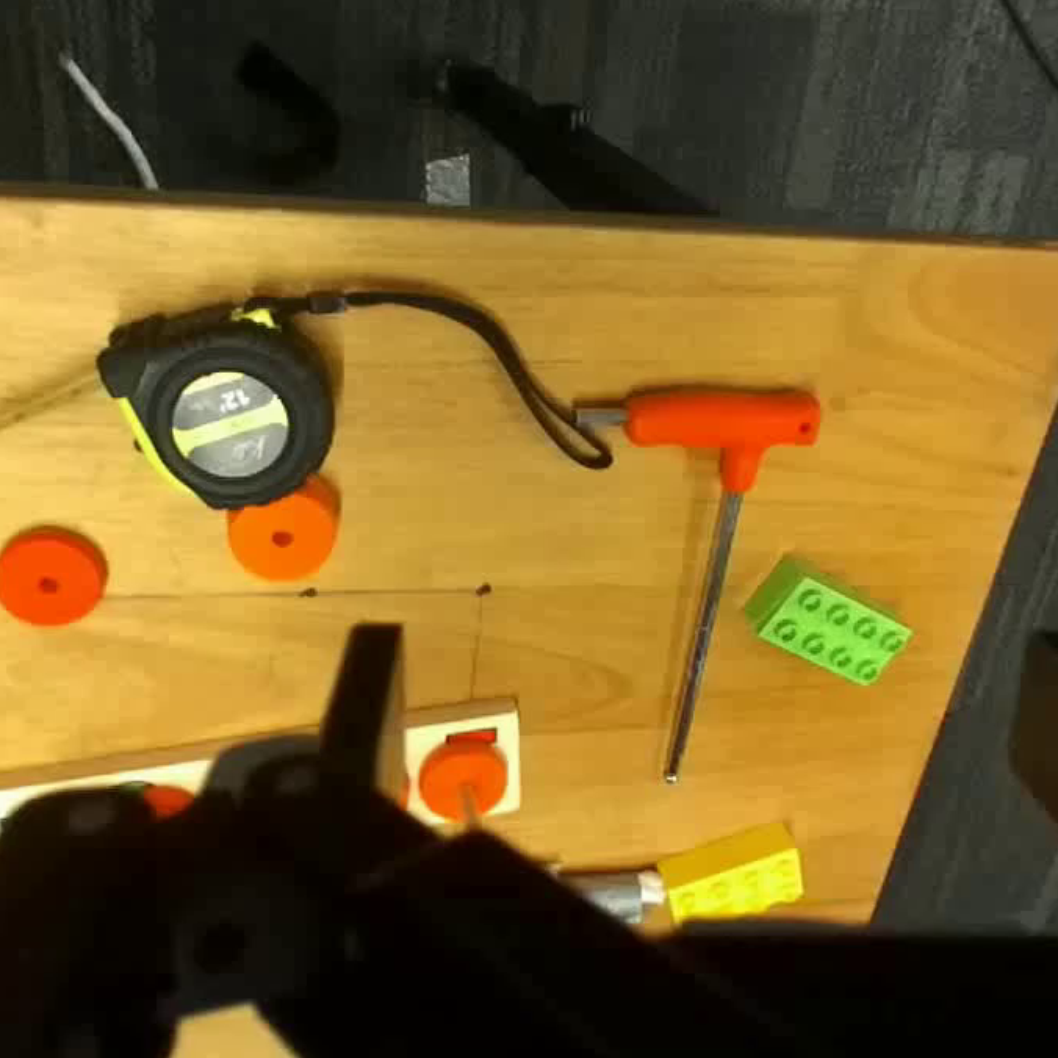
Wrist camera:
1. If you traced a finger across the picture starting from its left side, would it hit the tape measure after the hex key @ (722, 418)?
No
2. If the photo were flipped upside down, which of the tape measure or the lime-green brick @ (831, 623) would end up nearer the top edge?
The lime-green brick
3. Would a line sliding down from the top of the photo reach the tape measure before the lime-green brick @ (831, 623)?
Yes
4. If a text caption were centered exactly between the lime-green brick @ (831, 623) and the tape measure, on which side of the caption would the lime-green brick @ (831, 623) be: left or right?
Right
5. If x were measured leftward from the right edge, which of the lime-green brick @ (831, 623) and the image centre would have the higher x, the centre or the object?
The centre
